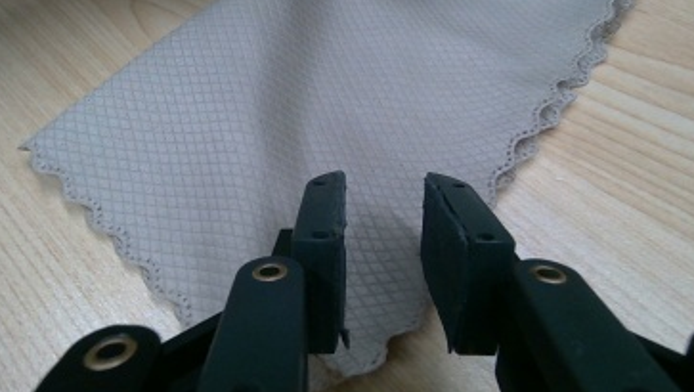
How much distance separates the camera from the spot at column 278, row 77?
a: 13.5 centimetres
b: 19.6 centimetres
a
Give me the depth of the spot at column 48, row 255.
a: 3.1 centimetres
b: 11.5 centimetres
c: 6.0 centimetres
b
How far does the spot at column 369, row 69 lie from the point of view of this shot?
a: 8.1 centimetres
b: 14.4 centimetres
c: 45.4 centimetres
d: 25.5 centimetres
b
Where along the depth axis is the spot at column 390, row 327, counting from the camera?
a: 13.6 centimetres
b: 8.9 centimetres
c: 20.7 centimetres
b
is the spot at column 597, row 205 further away than 30 centimetres from cam
a: No
b: Yes
a
Is the distance from the camera to the spot at column 232, row 199 smaller than the distance from the camera to the spot at column 129, row 64?
a: No
b: Yes
b
